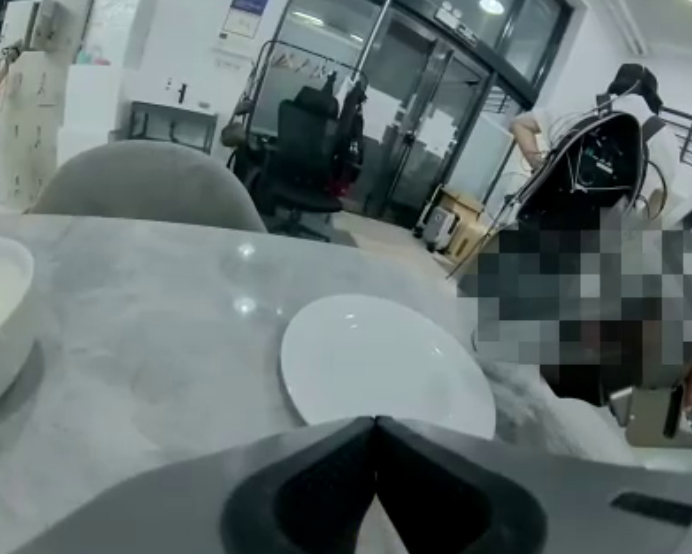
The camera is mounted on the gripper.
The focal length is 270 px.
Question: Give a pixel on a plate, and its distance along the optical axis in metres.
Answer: (379, 365), 0.18 m

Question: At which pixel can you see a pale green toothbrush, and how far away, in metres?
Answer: No pale green toothbrush in this image.

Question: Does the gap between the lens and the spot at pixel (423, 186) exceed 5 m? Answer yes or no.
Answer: No.

